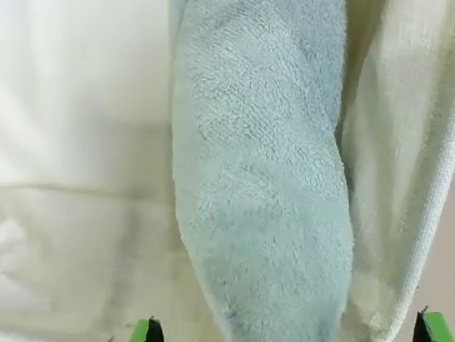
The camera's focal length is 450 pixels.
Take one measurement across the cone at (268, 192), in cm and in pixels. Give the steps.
True span ≈ 6.8 cm
Edges: (175, 196), (347, 190)
Span in the image = √((347 − 175)² + (196 − 190)²) = 172 px
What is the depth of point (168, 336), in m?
0.211
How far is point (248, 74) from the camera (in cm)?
17.4
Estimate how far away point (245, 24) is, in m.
0.181
